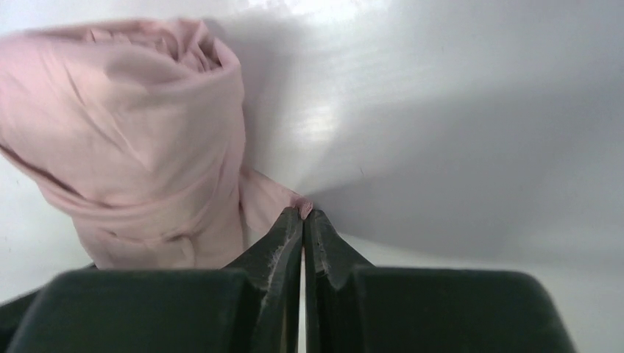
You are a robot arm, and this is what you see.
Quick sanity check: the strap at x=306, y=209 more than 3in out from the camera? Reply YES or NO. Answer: YES
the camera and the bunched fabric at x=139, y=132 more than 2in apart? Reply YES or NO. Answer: YES
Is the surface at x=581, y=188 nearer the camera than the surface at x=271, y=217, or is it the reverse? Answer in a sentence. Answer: Weighing the surface at x=581, y=188 against the surface at x=271, y=217 for camera distance, the nearer is the surface at x=581, y=188.
